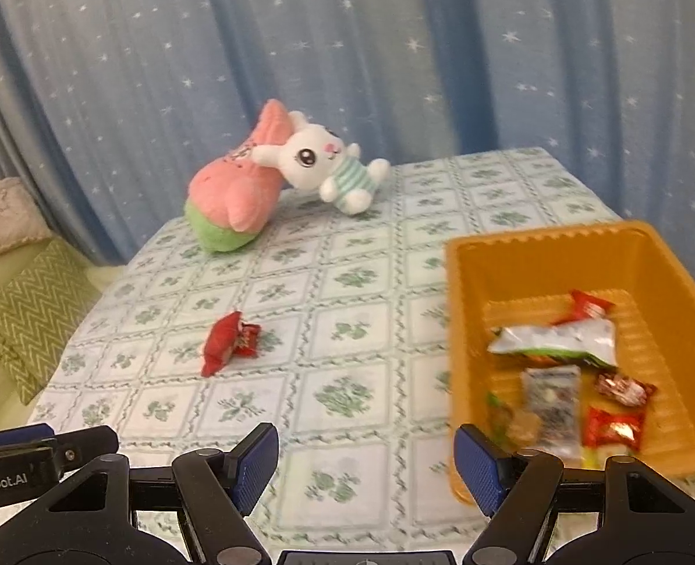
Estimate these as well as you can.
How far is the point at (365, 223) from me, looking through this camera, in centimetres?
62.9
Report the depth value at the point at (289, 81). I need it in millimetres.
855
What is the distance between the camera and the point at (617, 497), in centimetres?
6.2
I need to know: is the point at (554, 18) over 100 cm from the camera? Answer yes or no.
No.
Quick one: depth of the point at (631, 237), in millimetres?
361
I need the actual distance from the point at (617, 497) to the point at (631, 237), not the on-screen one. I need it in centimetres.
38.5
